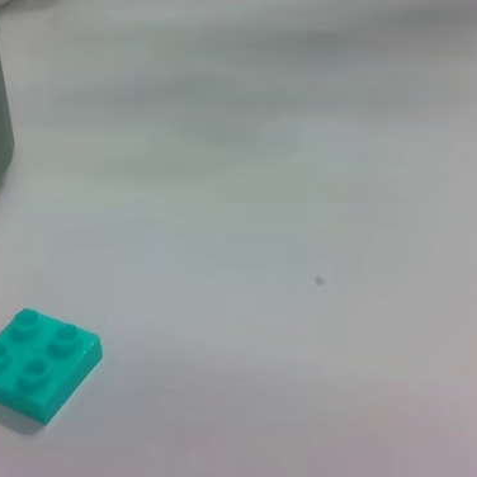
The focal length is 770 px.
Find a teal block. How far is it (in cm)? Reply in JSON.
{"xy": [38, 359], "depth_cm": 24.2}
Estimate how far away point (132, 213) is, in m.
0.323
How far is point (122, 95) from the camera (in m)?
0.414
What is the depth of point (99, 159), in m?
0.362
